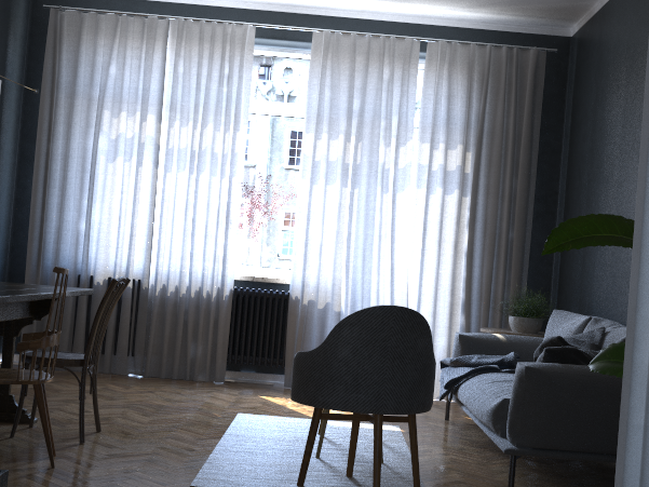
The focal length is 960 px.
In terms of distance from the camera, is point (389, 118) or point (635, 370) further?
point (389, 118)

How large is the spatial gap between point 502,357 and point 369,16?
326 centimetres

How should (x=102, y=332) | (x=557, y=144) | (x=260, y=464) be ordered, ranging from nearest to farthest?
(x=260, y=464) < (x=102, y=332) < (x=557, y=144)

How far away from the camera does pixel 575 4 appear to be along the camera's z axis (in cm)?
693

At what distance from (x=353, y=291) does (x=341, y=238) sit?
42cm

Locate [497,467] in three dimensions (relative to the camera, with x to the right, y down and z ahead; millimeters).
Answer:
(883, 1142, 4852)

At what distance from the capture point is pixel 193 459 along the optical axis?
4484 millimetres

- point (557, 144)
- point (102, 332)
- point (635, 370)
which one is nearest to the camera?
point (635, 370)

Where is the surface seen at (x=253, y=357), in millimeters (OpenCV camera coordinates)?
(-549, 885, 7407)

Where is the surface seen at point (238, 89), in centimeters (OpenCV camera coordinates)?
(-66, -119, 741)

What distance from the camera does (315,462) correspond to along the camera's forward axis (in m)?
4.60

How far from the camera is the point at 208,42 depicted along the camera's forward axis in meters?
7.46

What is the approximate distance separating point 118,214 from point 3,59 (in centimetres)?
140

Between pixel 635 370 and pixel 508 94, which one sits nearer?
pixel 635 370

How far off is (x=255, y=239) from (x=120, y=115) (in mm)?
1436

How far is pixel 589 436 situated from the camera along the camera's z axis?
4.11 m

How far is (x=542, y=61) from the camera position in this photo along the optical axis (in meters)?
7.43

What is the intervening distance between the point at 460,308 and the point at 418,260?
0.49 metres

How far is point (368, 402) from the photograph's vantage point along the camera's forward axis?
3.94m

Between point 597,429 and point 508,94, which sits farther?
point 508,94

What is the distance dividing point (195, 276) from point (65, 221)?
1.10 m

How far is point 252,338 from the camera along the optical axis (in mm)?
7536

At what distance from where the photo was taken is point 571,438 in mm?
4118
